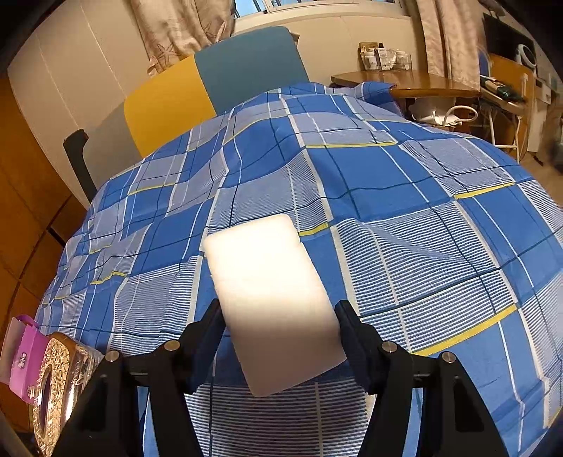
pixel of the white foam block: (x=271, y=295)
the blue plaid bedspread at pixel (x=405, y=225)–point (x=308, y=126) distance: 26.1 centimeters.
camera depth of point (x=172, y=84): 58.7 centimeters.
